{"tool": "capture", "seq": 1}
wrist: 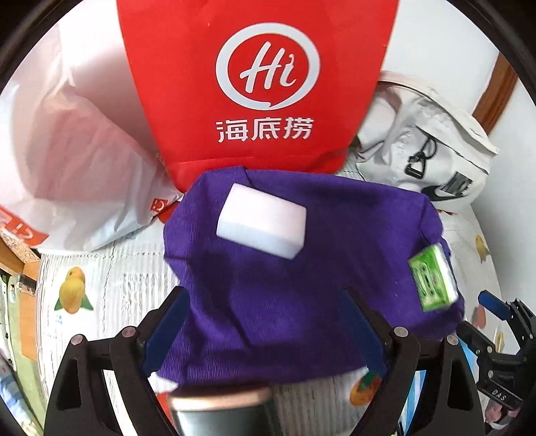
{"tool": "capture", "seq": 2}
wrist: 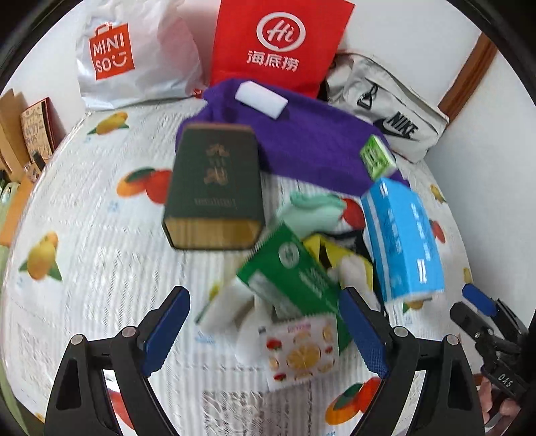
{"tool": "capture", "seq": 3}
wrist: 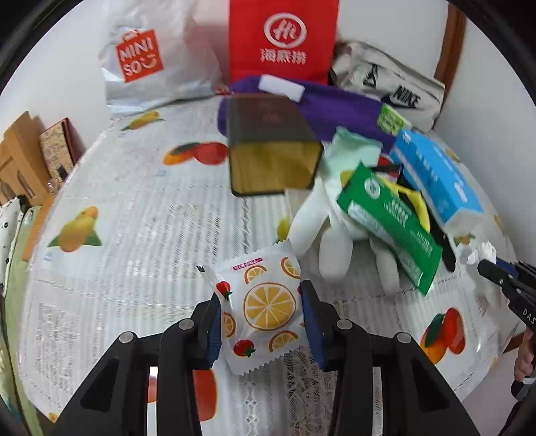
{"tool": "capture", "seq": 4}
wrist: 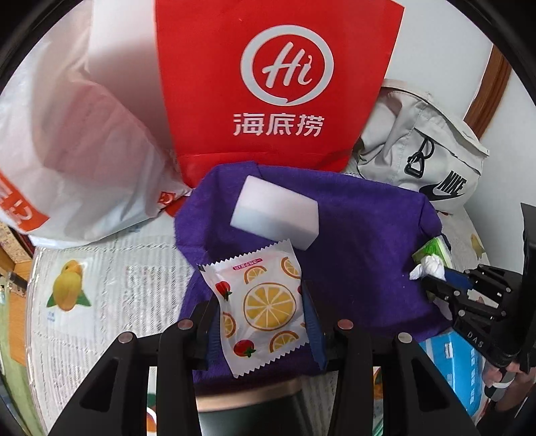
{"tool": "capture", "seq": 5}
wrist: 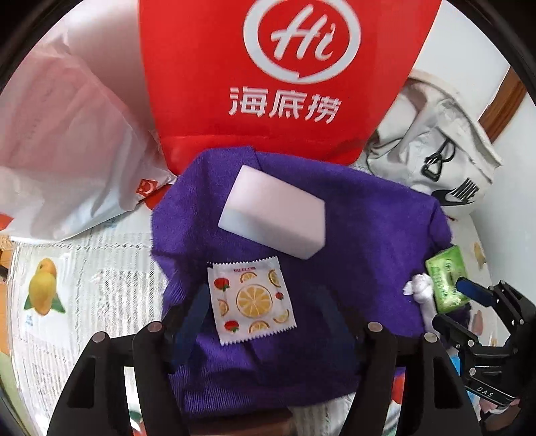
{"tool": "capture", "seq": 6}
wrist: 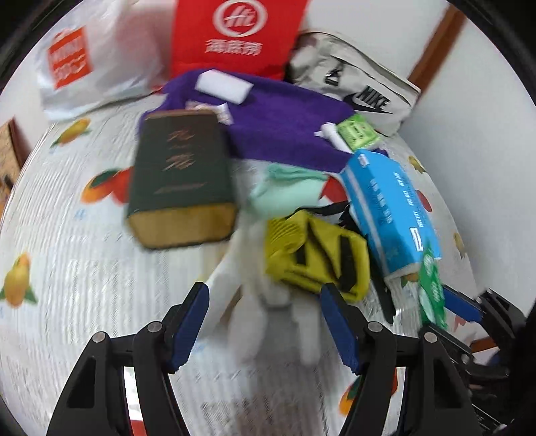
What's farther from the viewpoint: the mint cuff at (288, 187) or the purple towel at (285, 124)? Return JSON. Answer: {"value": "purple towel"}
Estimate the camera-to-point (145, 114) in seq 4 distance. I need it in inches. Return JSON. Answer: {"value_in": 6.9}
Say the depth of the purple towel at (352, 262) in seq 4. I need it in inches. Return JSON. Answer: {"value_in": 8.6}
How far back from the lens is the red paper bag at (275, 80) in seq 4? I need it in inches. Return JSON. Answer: {"value_in": 5.8}
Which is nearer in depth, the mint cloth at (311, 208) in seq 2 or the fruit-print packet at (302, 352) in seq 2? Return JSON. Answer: {"value": "fruit-print packet"}
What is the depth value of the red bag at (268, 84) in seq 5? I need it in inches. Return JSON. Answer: {"value_in": 5.0}
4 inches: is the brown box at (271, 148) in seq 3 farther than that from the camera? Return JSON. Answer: {"value": true}
